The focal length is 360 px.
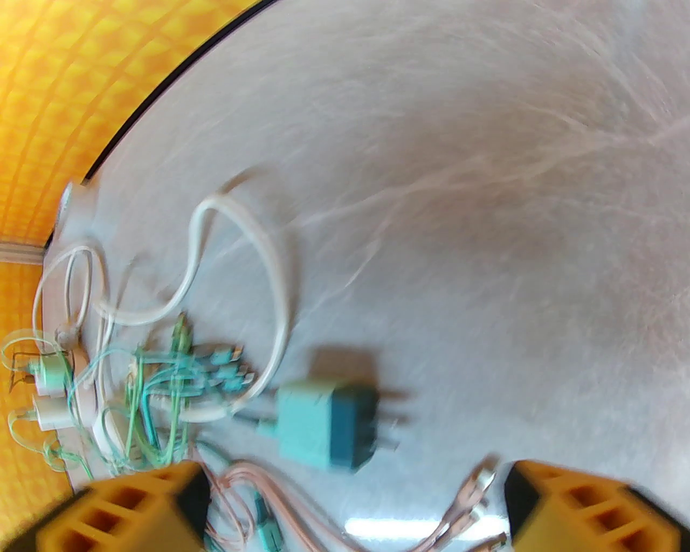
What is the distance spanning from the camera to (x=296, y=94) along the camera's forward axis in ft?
0.699

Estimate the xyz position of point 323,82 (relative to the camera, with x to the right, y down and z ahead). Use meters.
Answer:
(-0.015, -0.137, 0.203)

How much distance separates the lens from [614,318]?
0.120 m

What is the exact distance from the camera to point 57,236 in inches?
14.63

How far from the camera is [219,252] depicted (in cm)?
23.5

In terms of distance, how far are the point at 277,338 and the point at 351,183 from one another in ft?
0.309

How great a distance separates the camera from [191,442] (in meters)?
0.240

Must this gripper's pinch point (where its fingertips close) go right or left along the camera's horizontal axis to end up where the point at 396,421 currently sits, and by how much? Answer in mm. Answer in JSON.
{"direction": "right", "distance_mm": 22}

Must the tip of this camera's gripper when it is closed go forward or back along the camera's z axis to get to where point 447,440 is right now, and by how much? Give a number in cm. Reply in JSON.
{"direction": "forward", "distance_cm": 6.3}

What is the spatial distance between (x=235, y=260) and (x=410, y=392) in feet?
0.450

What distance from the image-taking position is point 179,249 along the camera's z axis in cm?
26.1

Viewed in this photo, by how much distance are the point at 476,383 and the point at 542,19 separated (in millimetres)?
206

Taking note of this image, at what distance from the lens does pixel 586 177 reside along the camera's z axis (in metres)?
0.128

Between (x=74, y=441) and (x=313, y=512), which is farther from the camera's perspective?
(x=74, y=441)

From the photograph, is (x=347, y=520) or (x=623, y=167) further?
(x=347, y=520)

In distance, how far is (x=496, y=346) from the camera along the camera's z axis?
5.77 inches

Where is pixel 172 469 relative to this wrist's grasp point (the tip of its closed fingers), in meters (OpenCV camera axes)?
(-0.047, -0.004, -0.015)

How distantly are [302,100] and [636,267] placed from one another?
21.4 cm

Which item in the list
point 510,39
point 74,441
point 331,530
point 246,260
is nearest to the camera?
point 510,39

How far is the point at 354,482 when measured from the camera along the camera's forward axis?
174 millimetres

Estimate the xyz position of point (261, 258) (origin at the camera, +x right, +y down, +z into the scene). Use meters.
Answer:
(-0.051, -0.021, 0.213)

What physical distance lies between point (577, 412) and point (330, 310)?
132 millimetres

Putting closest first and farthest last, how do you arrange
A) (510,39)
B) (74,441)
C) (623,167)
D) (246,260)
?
(623,167) → (510,39) → (246,260) → (74,441)

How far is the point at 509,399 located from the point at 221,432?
0.185 metres

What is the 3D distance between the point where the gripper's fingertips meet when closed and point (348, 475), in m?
0.099

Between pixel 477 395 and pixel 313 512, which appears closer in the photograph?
pixel 477 395

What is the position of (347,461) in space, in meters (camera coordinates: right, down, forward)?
(0.001, 0.078, 0.156)
